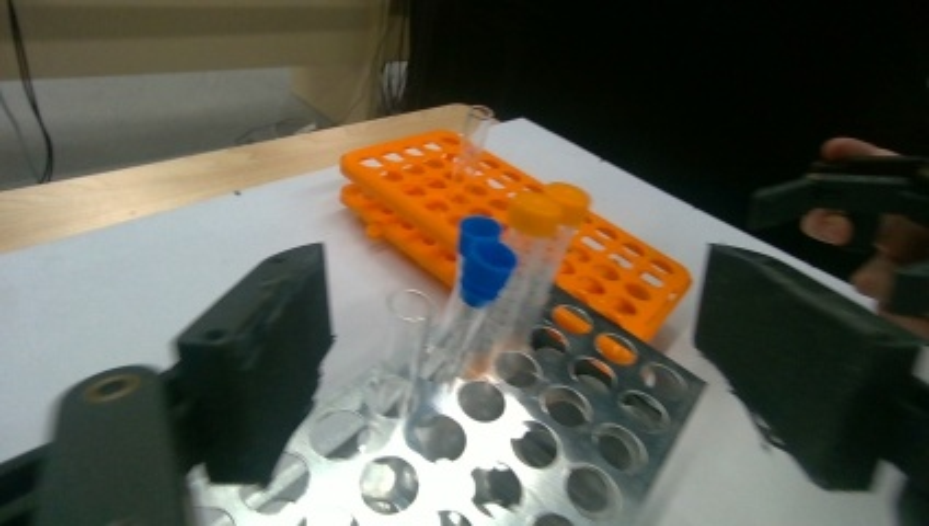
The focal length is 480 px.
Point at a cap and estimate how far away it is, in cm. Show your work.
Pixel: (533, 213)
Edge pixels: (509, 214), (559, 214)
Apparent span = 559 - 509 = 50 px
Physical span: about 2.0 cm
Distance = focal length * physical span / apparent span = 480 * 2.0 / 50 = 19.2 cm
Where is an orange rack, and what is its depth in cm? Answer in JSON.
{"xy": [408, 202], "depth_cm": 31.8}
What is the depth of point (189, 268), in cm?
29.5
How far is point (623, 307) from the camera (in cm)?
28.8
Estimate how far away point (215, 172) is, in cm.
42.1
